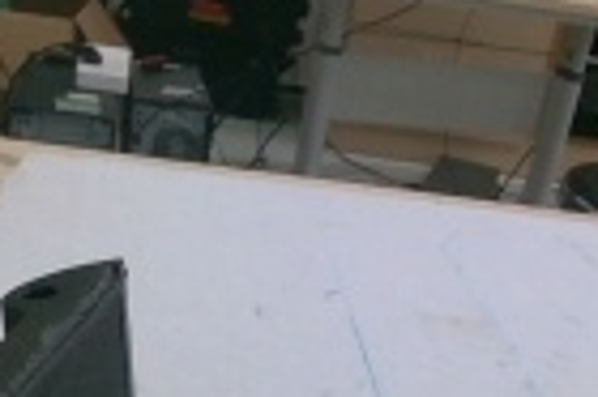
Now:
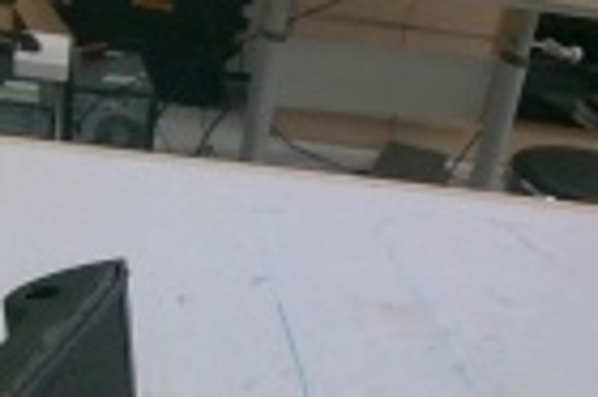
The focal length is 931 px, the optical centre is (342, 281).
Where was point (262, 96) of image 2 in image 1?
[317, 109]
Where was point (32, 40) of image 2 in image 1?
[93, 53]
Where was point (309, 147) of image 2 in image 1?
[362, 160]
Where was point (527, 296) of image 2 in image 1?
[593, 314]
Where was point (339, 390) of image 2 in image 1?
out of view
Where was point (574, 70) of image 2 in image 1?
out of view
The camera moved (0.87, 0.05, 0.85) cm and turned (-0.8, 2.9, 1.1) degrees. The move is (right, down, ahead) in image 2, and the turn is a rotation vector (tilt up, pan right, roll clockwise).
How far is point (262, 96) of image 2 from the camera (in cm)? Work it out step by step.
Match in image 1: (317, 109)
Lens distortion: small
Without the rotation = (317, 109) rotated by (0.8, -2.9, -1.1) degrees = (266, 96)
Parallax in x = 266 - 262 = 4 px, too small to triangulate
Depth ≈ 190.7 cm
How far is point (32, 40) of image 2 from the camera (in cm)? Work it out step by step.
Match in image 1: (93, 53)
Lens distortion: small
Without the rotation = (93, 53) rotated by (0.8, -2.9, -1.1) degrees = (36, 41)
Parallax in x = 36 - 32 = 4 px, too small to triangulate
Depth ≈ 162.8 cm
